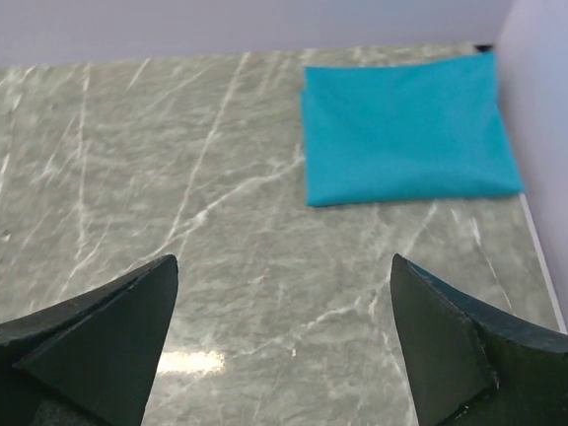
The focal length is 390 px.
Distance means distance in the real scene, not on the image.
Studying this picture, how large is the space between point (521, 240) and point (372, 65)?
11.92 inches

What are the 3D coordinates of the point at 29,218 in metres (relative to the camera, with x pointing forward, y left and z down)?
(0.474, 0.308, 0.007)

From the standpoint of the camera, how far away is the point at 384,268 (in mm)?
407

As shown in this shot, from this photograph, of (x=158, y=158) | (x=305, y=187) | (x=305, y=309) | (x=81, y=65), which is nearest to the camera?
(x=305, y=309)

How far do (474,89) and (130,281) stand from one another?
0.490 m

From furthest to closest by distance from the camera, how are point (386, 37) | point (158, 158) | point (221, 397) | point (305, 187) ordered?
point (386, 37) → point (158, 158) → point (305, 187) → point (221, 397)

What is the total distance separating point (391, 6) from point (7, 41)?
54.9cm

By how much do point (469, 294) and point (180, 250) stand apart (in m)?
0.311

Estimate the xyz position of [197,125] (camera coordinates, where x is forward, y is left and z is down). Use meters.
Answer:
(0.518, 0.114, -0.115)

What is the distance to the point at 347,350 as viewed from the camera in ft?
1.223

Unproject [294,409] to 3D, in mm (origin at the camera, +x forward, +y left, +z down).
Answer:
(353, -10, 181)

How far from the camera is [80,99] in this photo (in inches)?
21.99

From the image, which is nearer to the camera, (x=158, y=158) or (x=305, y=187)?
(x=305, y=187)

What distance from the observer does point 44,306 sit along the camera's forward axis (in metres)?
0.420

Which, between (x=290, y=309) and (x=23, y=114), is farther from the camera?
(x=23, y=114)

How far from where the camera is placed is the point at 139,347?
0.115 m

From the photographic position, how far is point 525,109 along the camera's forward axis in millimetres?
470

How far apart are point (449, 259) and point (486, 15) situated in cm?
35.2

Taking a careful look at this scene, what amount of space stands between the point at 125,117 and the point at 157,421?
1.251ft

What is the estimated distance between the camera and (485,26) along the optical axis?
0.532 m

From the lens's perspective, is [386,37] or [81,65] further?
[81,65]

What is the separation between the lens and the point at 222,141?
1.649 ft

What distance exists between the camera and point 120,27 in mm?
549
